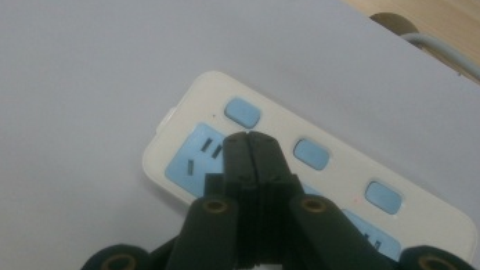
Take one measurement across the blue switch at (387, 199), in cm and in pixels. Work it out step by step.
True size ≈ 1.8 cm
Opposite edges: (366, 189), (399, 205)
Apparent size = √((399 − 366)² + (205 − 189)²) = 37 px
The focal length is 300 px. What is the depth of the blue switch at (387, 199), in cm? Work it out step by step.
Depth = focal length × true size / apparent size = 300 × 1.8 / 37 = 14.6 cm
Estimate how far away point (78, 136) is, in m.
0.185
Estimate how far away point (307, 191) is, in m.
0.151
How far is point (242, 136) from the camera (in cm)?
12.6
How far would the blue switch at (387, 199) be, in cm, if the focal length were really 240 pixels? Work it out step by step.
Depth = focal length × true size / apparent size = 240 × 1.8 / 37 = 11.7 cm
